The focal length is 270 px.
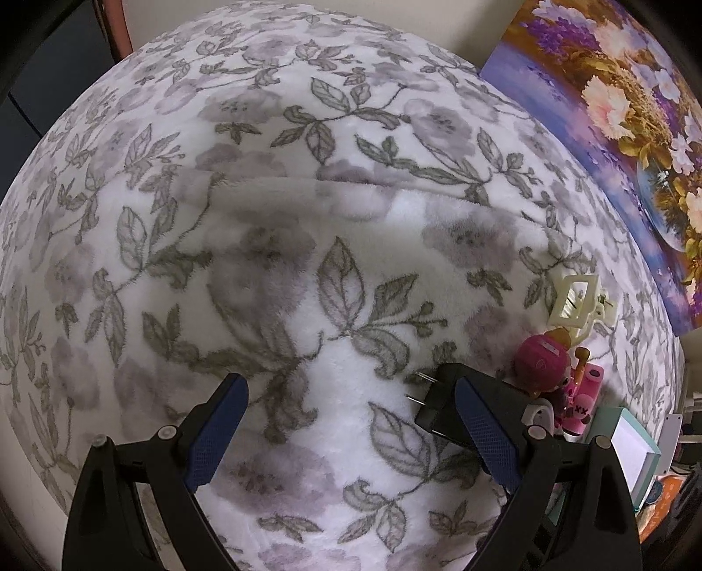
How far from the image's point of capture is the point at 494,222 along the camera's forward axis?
159mm

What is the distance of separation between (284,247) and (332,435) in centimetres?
10.7

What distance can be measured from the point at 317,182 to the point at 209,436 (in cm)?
13.9

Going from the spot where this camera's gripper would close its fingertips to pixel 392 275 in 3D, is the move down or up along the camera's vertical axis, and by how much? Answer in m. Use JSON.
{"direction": "up", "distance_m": 0.050}

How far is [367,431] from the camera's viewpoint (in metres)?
0.134

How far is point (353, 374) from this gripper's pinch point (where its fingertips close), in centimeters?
1.0

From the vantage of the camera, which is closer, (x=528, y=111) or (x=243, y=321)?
(x=243, y=321)

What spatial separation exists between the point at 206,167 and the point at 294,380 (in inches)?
5.96

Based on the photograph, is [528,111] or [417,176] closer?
[417,176]

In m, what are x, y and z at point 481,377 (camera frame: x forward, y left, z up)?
(0.127, -0.070, -0.040)

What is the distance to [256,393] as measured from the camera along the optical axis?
0.130 metres

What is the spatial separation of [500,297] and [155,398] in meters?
0.226

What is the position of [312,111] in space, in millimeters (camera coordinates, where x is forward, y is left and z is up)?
(171, 30, 149)

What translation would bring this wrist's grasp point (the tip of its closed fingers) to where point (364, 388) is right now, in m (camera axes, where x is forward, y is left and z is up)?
(0.008, -0.008, -0.011)

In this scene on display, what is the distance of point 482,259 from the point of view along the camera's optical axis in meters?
0.164

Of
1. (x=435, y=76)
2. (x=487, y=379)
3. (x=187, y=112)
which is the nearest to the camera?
(x=487, y=379)

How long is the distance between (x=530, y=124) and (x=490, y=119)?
7.6 centimetres

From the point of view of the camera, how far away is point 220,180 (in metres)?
0.141

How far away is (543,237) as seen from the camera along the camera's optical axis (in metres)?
0.164

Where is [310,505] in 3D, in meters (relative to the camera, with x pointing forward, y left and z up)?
(0.121, 0.023, -0.116)

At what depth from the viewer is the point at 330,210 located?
15.0 centimetres

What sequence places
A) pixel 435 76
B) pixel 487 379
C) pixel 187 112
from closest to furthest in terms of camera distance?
pixel 487 379 < pixel 187 112 < pixel 435 76

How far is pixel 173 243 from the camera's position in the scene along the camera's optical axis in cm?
13.7

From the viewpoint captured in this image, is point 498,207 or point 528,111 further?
point 528,111

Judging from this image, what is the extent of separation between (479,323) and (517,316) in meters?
0.034

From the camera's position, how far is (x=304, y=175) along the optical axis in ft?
0.517

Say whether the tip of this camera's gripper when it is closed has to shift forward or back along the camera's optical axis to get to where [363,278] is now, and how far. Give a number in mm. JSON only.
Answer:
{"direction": "forward", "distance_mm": 20}
